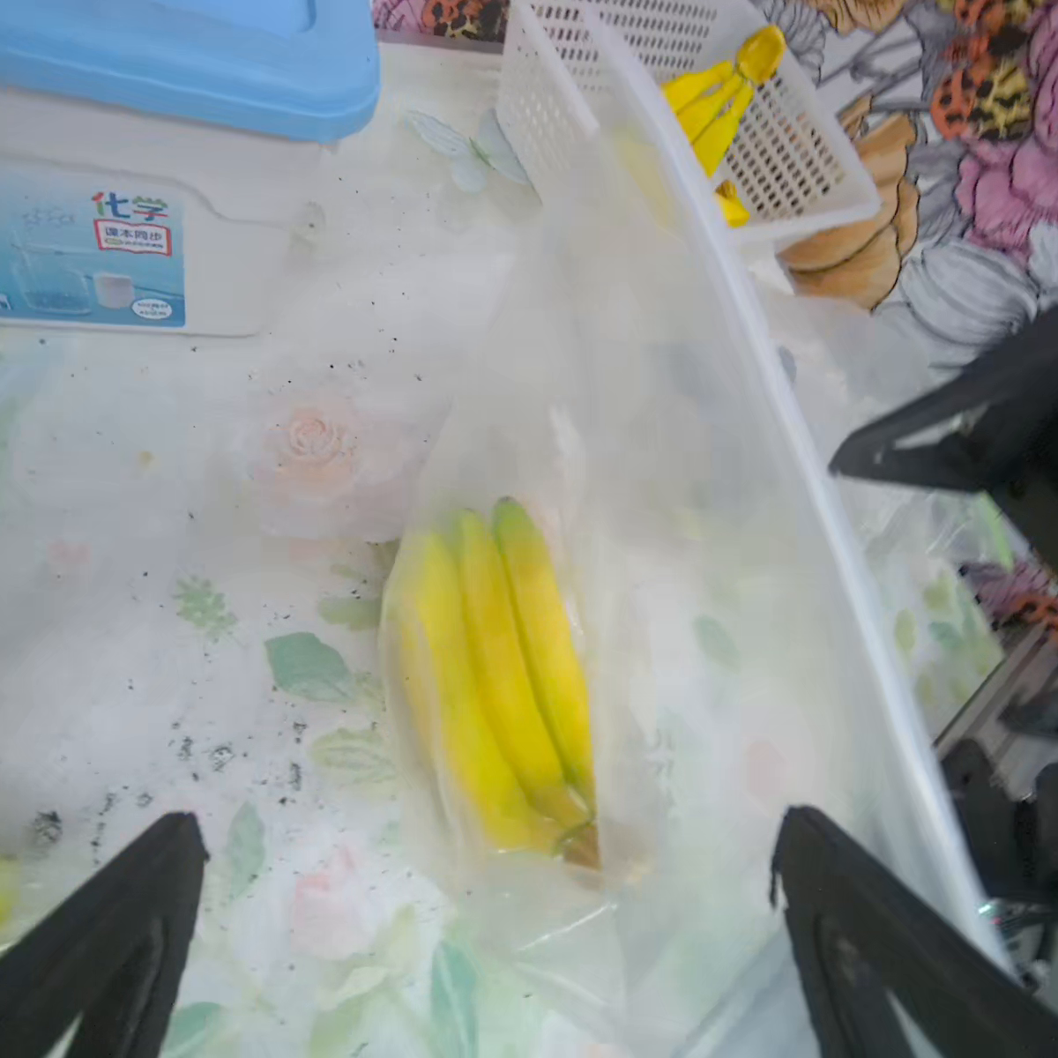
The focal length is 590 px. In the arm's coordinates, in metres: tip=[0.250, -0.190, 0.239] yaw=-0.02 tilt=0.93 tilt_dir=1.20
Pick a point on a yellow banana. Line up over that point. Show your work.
Yellow banana: at (465, 729)
Going straight down, the gripper lands at: (298, 794)
Offset right in the image ≈ 0.076 m
Offset up in the image ≈ 0.029 m
Image right, in the arm's axes = (cos(yaw), sin(yaw)) = (cos(-0.02), sin(-0.02)) = (1.000, -0.020)
Image up, in the arm's axes = (-sin(yaw), cos(yaw)) = (0.020, 1.000)
Move = offset right * image right + offset up * image up = 0.076 * (1.000, -0.020) + 0.029 * (0.020, 1.000) = (0.077, 0.027) m
New position = tip + move = (0.250, -0.190) + (0.077, 0.027) = (0.327, -0.163) m
Distance to move = sqrt(0.077^2 + 0.027^2) = 0.082 m
Lined up to begin with (within 0.02 m)? 0.082 >= 0.02, so no
